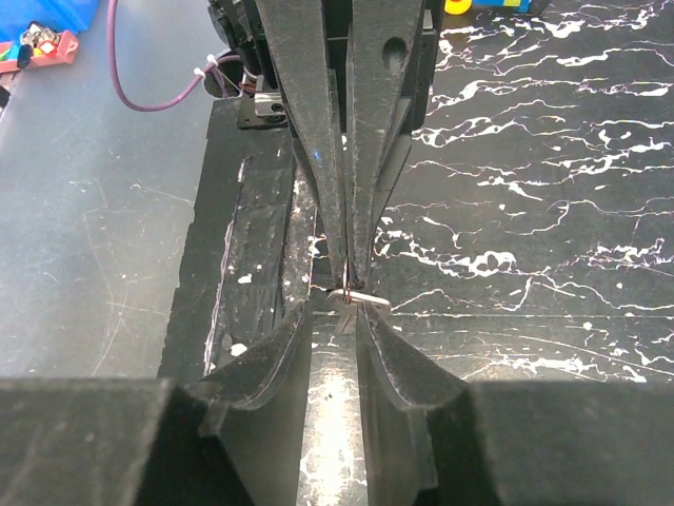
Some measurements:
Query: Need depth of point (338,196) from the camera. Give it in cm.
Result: 13.9cm
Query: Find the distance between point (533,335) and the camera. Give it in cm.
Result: 36.7cm
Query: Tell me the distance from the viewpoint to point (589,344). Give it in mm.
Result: 355mm
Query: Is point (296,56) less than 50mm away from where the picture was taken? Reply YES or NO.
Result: NO
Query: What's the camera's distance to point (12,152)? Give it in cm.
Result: 61.6cm
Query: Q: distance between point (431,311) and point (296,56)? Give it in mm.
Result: 308mm
